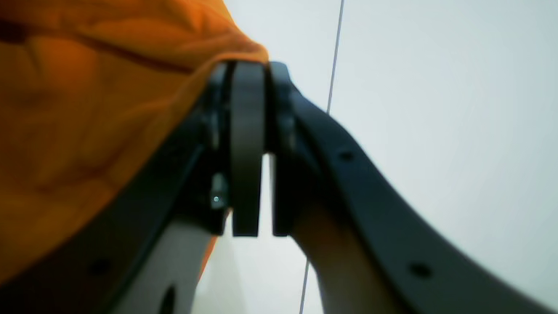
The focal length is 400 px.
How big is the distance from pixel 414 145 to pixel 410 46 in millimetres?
62

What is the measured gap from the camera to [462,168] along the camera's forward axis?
260mm

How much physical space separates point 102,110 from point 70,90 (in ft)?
0.060

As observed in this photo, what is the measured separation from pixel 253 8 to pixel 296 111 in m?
0.153

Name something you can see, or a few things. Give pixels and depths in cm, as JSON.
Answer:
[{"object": "table", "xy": [518, 83], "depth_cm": 26.8}, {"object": "t-shirt", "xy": [11, 83], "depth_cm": 17.2}]

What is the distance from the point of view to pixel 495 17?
0.263 m

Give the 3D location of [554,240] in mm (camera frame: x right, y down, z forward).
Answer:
(182, 55, 278)

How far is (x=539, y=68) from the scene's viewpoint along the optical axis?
27.2cm

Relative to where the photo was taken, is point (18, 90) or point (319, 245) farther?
point (18, 90)

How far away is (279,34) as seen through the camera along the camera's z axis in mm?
231

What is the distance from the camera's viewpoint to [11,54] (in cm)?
17.3

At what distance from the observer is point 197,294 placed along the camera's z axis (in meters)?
0.228

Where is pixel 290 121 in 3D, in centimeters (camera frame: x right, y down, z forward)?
(0.2, -0.8, 9.2)

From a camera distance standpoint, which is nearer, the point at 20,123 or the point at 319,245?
the point at 319,245

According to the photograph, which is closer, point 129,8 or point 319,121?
point 319,121

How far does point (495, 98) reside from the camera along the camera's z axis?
0.264 m

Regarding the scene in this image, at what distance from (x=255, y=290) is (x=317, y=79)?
128 millimetres

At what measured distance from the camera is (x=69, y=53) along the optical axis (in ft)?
0.585
